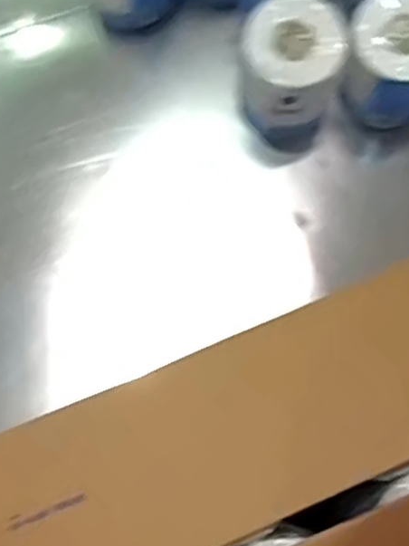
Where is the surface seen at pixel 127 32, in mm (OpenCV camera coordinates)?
(-88, -273, 834)

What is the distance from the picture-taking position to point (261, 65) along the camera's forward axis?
69.4 centimetres

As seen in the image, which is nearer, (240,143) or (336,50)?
(336,50)

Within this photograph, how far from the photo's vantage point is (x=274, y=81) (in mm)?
690

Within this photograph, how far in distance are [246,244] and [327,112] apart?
0.168 meters

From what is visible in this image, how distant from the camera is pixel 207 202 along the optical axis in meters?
0.820

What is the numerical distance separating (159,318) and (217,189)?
0.161 meters

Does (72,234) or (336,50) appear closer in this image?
(336,50)

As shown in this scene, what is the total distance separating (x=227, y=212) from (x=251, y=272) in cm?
7.4

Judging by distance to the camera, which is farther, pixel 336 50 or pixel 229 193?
pixel 229 193

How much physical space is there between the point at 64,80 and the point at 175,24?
14.2 cm

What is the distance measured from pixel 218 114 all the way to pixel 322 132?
0.118 metres

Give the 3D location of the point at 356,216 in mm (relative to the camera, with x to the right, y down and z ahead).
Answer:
(167, -60, 780)

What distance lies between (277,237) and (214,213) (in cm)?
7.8

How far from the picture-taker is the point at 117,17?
82.2 centimetres

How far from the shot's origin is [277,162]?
2.626 feet

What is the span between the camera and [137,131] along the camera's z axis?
823 mm

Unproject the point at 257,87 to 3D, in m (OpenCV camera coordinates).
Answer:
(0.053, -0.182, 0.717)

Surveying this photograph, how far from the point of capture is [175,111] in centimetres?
82.1

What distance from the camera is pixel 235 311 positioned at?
803 millimetres

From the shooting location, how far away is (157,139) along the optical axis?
0.820m
